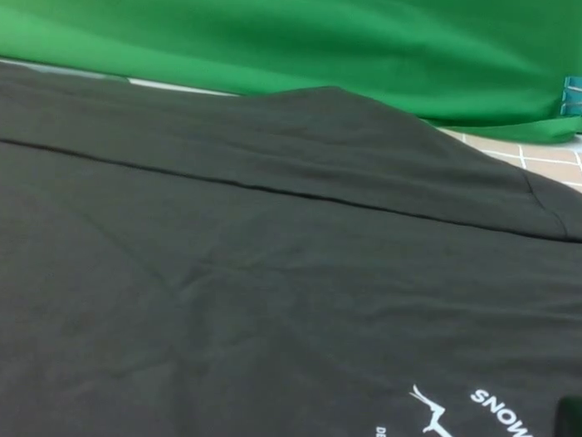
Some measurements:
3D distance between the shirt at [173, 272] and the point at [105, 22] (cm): 31.7
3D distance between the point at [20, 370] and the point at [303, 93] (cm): 35.3
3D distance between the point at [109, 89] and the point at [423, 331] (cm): 36.3
